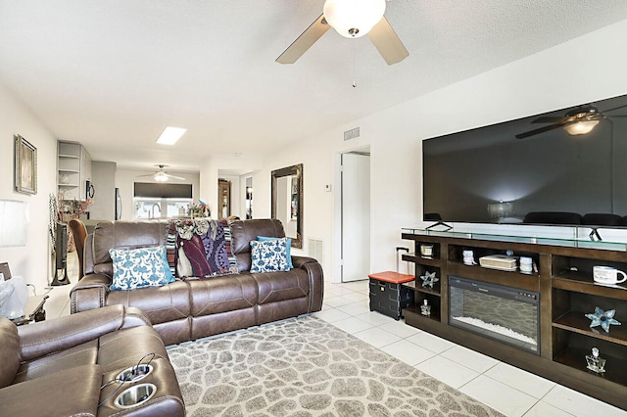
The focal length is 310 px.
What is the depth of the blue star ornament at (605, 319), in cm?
211.5
